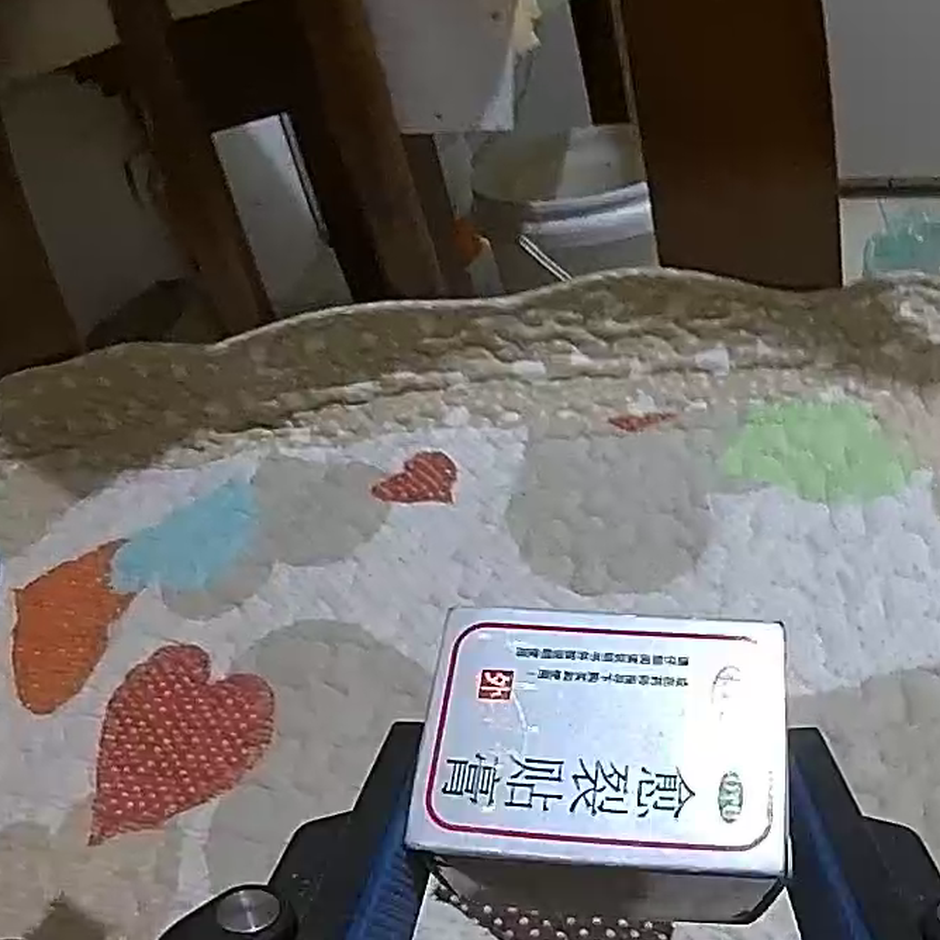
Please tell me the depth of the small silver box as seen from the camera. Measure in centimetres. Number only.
9.8
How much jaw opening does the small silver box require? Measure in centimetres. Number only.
4.4
